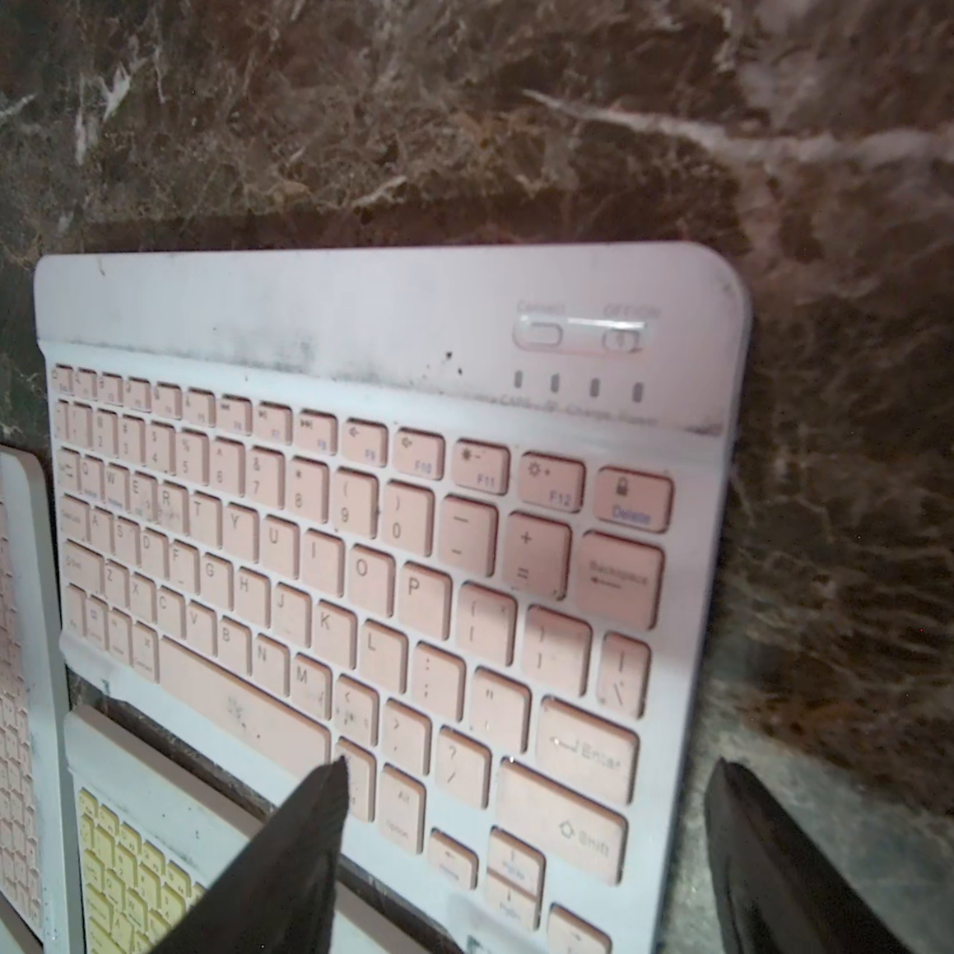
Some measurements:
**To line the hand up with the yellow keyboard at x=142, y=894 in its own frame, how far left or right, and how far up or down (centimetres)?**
left by 16.1 centimetres, then down by 16.3 centimetres

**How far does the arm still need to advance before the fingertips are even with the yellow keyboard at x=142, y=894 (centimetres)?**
7.0 centimetres

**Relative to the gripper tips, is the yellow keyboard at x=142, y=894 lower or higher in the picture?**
lower

